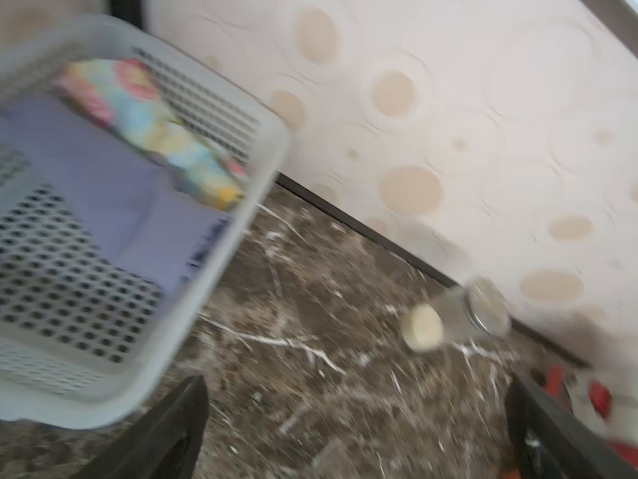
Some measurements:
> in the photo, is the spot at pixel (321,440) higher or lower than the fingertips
Lower.
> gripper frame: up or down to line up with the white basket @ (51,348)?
Down.
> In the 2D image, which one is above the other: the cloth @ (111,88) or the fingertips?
The cloth @ (111,88).
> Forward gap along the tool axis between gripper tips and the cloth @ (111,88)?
29.7 centimetres.
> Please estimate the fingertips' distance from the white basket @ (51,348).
34.9 centimetres.
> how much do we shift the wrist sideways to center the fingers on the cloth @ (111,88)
27.1 centimetres to the left.
